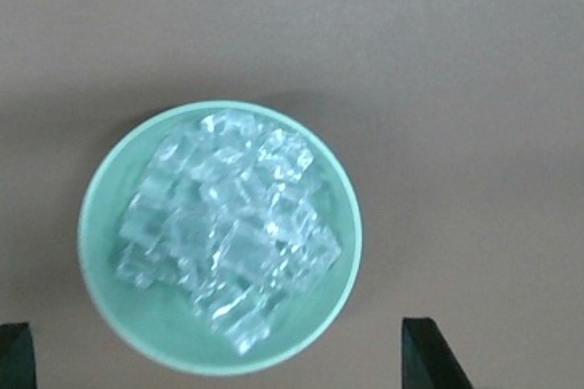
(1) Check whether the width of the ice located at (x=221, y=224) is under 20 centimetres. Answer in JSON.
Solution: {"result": true}
